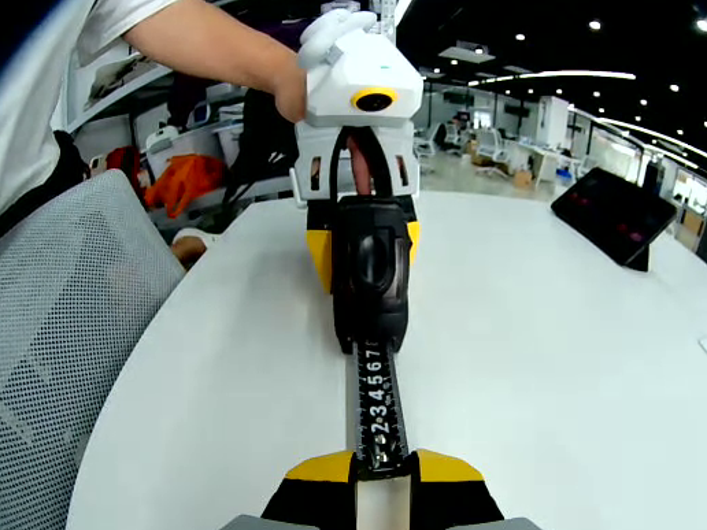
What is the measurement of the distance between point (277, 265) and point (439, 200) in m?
0.300

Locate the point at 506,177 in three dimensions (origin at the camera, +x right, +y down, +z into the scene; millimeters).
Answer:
(2250, -1411, 3836)

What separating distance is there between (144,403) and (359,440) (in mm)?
151

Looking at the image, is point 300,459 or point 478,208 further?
point 478,208

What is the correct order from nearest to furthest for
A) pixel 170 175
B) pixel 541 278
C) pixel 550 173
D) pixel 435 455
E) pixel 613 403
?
1. pixel 435 455
2. pixel 613 403
3. pixel 541 278
4. pixel 170 175
5. pixel 550 173

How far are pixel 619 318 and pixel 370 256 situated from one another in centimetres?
24.3

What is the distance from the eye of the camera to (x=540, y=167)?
3.585 metres

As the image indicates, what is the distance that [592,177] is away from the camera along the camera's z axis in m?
0.389

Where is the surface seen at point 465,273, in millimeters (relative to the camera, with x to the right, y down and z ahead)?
(104, 6, 258)

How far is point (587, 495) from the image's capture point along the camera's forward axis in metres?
0.072

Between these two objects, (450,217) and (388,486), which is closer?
(388,486)

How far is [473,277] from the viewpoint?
25.0cm

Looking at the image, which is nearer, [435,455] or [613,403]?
[435,455]

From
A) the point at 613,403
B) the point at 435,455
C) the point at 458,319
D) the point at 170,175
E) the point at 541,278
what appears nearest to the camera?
the point at 435,455

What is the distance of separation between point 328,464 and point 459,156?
538.0cm

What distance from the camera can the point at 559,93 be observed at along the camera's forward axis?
3738 millimetres

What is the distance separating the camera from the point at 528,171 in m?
3.668

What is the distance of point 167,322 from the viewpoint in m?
0.220

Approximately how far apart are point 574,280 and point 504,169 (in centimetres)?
457.4

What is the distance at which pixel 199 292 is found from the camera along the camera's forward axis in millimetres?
259

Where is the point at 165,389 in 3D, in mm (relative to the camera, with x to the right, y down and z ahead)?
(-131, 77, 153)

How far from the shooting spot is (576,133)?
382.8cm

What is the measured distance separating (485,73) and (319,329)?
20.074ft
